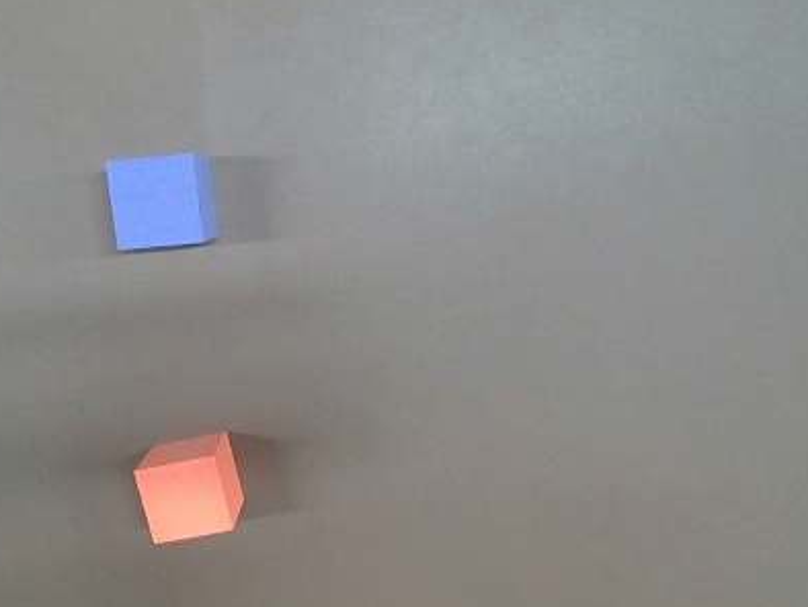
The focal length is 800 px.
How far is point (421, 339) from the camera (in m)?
0.615
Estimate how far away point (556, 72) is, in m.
0.564
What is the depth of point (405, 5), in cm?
55.6
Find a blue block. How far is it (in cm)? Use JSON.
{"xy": [163, 206], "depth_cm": 53.3}
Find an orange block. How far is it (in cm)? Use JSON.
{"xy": [187, 480], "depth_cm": 58.7}
